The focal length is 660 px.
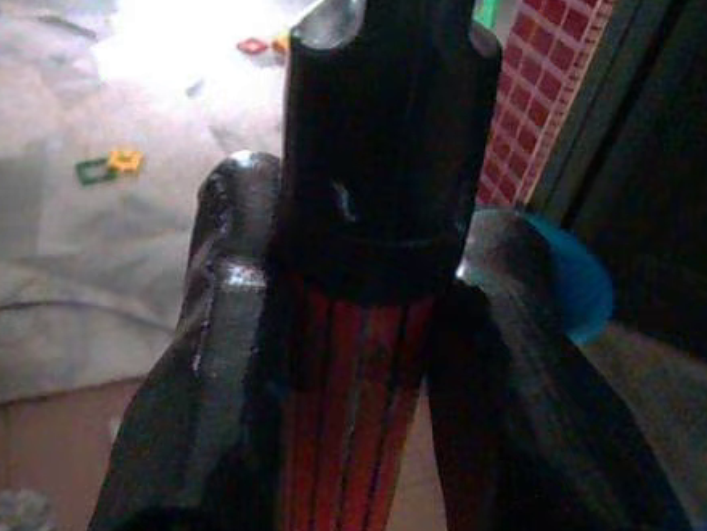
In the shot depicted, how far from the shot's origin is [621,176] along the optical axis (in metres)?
1.073

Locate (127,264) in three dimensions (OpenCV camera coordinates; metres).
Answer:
(-0.405, -0.002, 1.153)

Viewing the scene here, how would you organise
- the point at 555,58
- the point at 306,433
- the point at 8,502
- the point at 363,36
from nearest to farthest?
the point at 363,36 → the point at 306,433 → the point at 8,502 → the point at 555,58

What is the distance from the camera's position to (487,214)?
0.362ft

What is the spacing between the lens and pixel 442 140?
0.221ft

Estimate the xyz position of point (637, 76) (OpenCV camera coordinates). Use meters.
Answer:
(0.415, -0.278, 0.974)

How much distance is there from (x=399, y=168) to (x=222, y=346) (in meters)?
0.025

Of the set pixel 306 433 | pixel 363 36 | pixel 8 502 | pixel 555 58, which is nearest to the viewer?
pixel 363 36

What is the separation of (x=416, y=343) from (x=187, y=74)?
169.4 cm

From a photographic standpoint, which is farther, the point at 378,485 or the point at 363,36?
the point at 378,485

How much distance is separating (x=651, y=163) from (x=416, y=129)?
108.6cm

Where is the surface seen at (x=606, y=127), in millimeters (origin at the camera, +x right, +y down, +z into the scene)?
(392, -215, 1034)

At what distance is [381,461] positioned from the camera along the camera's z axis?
99 mm

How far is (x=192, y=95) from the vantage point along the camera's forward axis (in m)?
1.576

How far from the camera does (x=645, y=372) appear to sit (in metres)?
1.168

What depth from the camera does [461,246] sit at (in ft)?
0.260

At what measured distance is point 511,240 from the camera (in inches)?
3.84

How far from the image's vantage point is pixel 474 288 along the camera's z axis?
0.079 metres

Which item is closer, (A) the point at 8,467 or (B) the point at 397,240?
(B) the point at 397,240

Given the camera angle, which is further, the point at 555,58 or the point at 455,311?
the point at 555,58

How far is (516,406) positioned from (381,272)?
0.066 feet

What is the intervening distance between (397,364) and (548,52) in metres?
1.000
